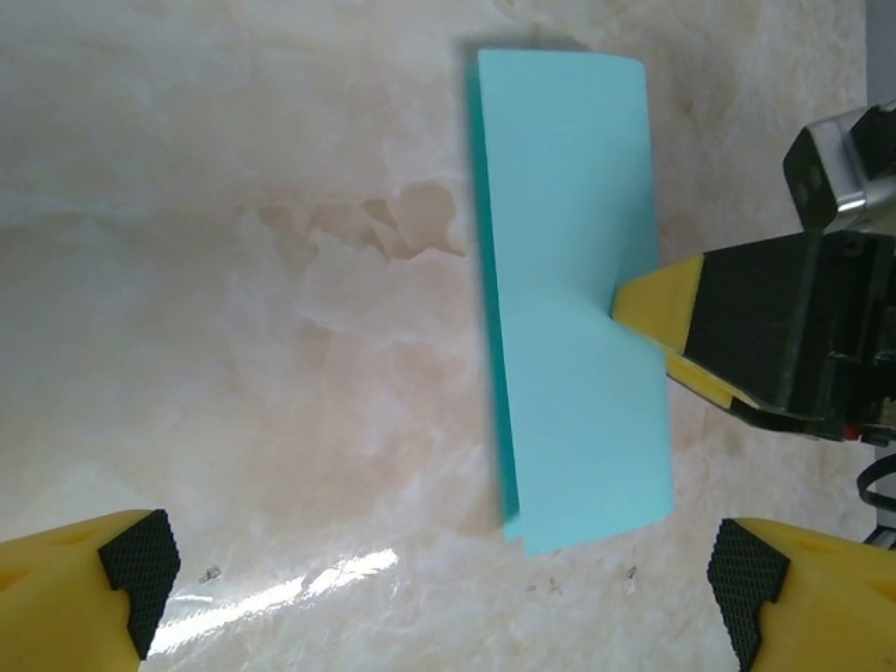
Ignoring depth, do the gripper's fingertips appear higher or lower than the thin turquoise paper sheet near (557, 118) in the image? In the image, the gripper's fingertips appear lower than the thin turquoise paper sheet near (557, 118).
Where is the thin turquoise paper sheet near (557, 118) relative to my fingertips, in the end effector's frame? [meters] You'd move 0.046 m to the right, 0.055 m up and 0.170 m forward.
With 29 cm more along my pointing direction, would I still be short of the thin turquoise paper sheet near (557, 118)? no
